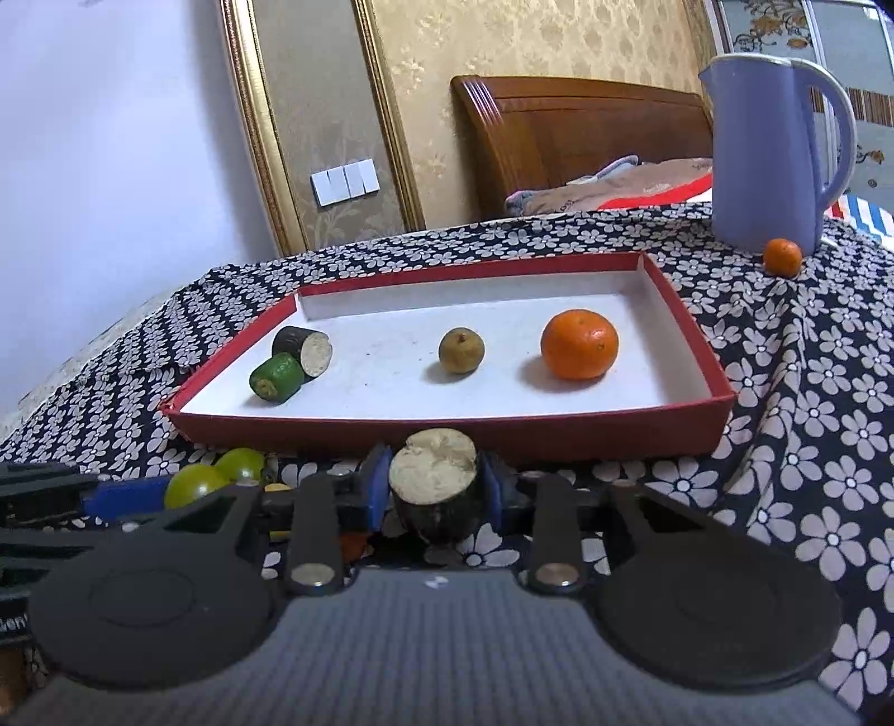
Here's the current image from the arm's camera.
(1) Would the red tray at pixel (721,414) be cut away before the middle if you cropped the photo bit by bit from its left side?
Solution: no
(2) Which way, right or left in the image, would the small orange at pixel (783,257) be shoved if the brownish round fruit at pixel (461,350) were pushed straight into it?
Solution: right
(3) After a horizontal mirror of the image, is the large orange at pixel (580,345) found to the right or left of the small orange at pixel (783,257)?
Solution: right
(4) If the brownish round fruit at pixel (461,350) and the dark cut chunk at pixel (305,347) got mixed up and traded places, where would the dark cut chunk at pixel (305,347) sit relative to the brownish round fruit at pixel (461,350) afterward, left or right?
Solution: right
